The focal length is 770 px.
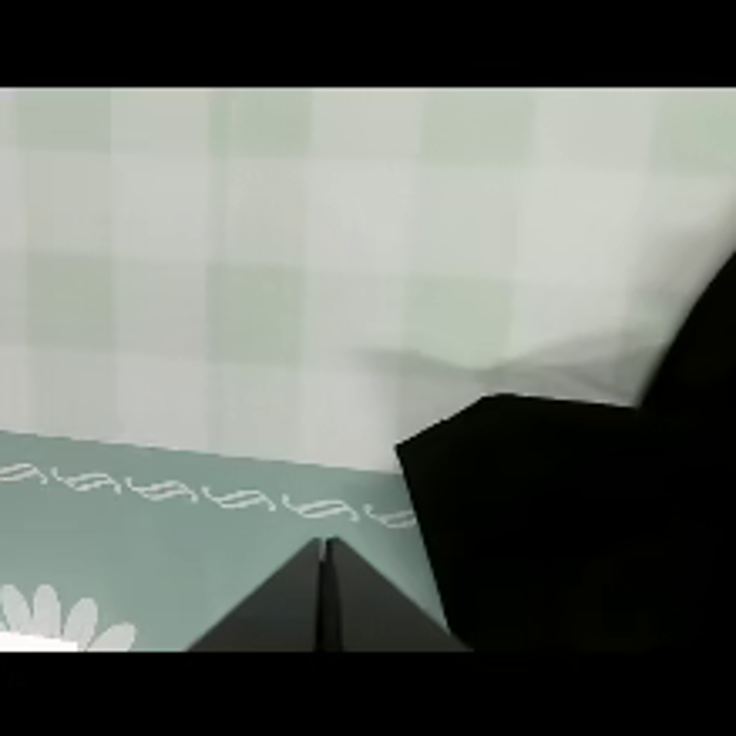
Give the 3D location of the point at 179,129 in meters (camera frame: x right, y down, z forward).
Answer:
(-0.077, -0.097, 0.316)

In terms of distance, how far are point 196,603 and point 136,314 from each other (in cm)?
14.0

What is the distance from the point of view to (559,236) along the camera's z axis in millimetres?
307

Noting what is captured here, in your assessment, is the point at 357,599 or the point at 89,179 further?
the point at 89,179

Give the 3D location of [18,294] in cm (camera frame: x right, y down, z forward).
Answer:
(-15.7, -3.3, 34.0)

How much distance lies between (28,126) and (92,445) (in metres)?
0.141

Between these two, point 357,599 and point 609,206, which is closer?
point 357,599

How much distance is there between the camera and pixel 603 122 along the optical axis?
11.64 inches

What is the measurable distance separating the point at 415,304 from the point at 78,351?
0.152m

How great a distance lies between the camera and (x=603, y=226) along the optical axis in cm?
30.4

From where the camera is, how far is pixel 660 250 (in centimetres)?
30.3

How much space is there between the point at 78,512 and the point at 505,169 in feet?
0.805

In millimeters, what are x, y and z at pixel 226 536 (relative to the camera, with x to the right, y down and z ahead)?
(-65, 78, 350)

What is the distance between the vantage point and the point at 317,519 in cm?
34.3

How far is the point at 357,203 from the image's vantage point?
313 millimetres

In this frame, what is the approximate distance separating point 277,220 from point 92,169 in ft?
0.270

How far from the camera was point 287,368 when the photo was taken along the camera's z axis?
331 mm

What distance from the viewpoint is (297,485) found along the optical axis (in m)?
0.341

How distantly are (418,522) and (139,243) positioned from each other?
168 mm

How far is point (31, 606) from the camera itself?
0.372 meters
